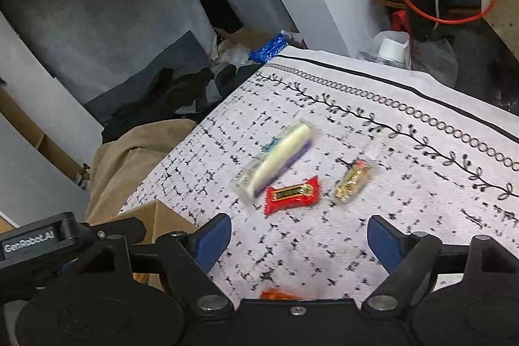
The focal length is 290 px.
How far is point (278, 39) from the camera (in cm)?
115.4
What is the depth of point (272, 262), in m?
0.294
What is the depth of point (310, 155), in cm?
37.2
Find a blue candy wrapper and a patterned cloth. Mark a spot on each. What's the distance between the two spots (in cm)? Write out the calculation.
Blue candy wrapper: at (262, 51), depth ≈ 117.2 cm
Patterned cloth: at (461, 168), depth ≈ 26.0 cm
Gap in the image plane ≈ 53.0 cm
Depth gap = 117.2 − 26.0 = 91.2 cm
Distance = √(gap in the image plane² + depth gap²) = √(53.0² + 91.2²) = 105.5 cm
